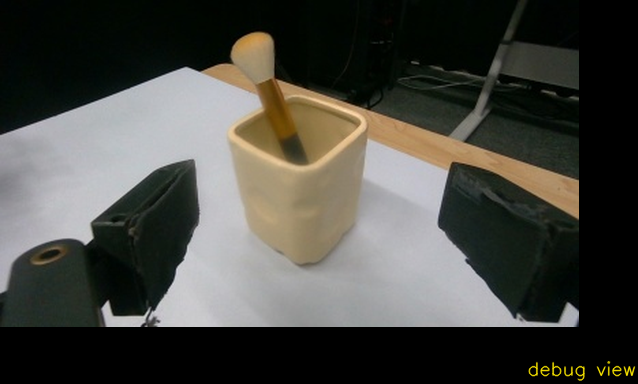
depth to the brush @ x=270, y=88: 215 mm
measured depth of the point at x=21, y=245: 282 mm
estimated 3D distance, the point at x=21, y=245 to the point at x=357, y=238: 318 mm
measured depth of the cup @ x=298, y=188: 185 mm
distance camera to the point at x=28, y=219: 308 mm
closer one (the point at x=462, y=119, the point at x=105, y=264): The point at x=105, y=264
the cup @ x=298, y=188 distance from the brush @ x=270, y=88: 79 mm
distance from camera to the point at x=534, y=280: 64 mm
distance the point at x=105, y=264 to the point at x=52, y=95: 908 mm
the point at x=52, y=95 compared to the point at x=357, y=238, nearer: The point at x=357, y=238
